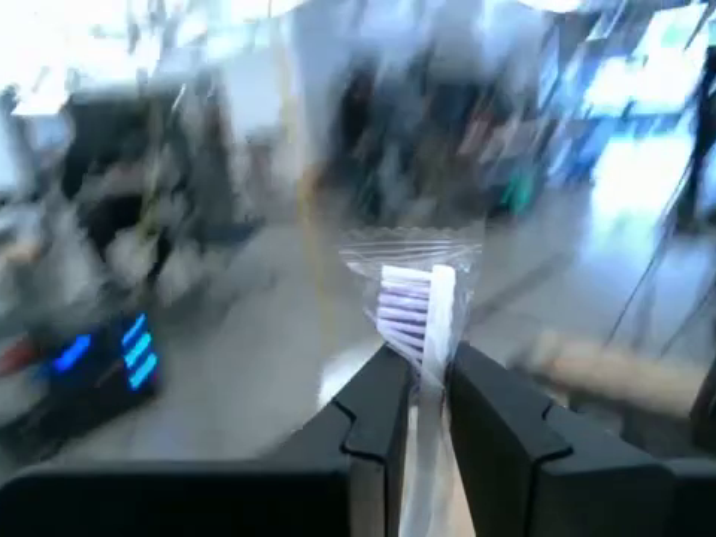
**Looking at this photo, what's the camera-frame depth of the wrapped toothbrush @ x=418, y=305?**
10 cm.

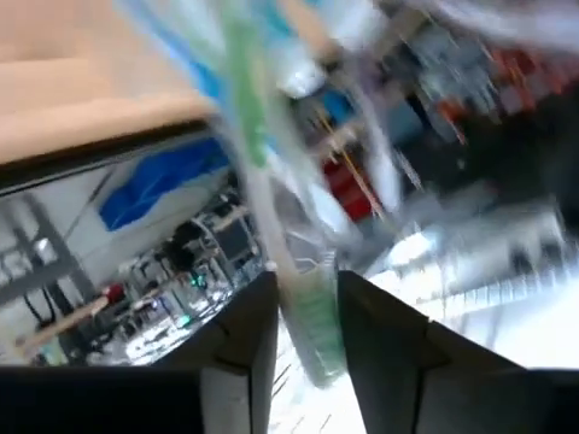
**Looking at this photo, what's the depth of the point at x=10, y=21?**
18 cm.

